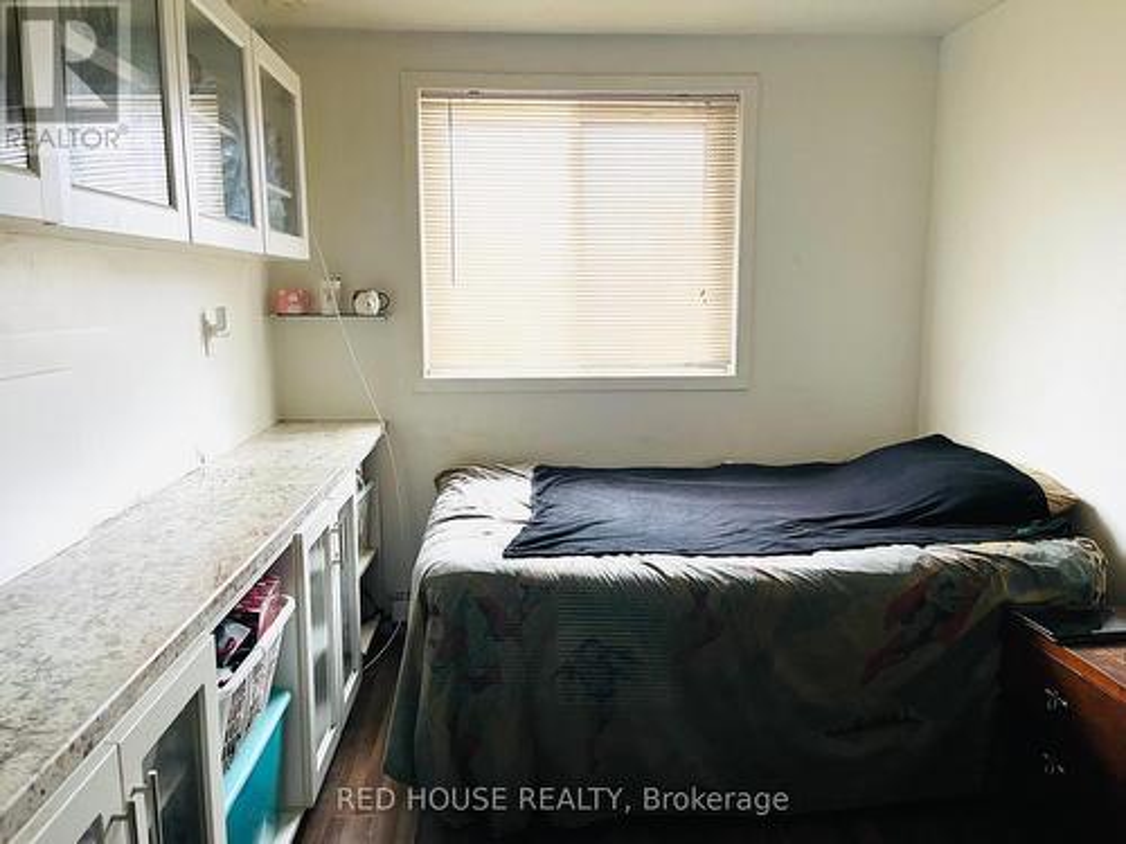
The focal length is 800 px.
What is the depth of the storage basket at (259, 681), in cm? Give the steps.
Opposite edges: (289, 595), (226, 767)
Actual size ≈ 37.7 cm
Size in the image = √((289 - 226)² + (767 - 595)²) = 183 px
Depth = focal length × actual size / size in the image = 800 × 37.7 / 183 = 164.8 cm
